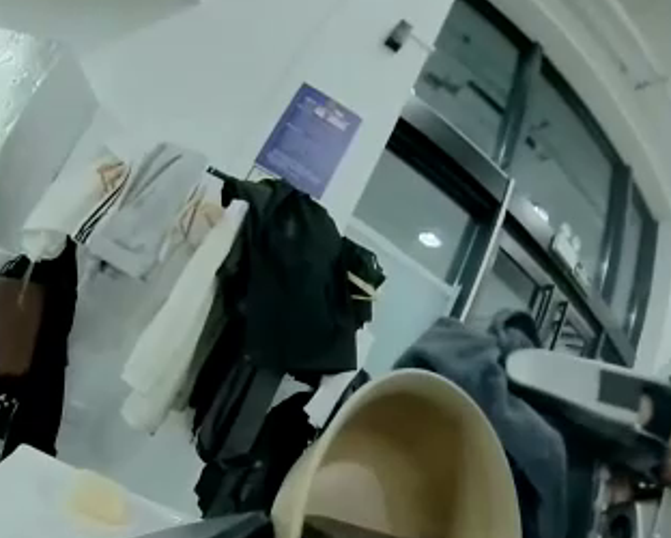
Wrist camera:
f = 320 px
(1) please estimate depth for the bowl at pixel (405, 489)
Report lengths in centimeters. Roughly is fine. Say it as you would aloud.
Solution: twelve centimetres
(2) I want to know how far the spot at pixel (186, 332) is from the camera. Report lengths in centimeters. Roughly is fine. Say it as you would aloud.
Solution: seventy-three centimetres
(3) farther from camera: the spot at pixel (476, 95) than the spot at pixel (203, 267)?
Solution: yes
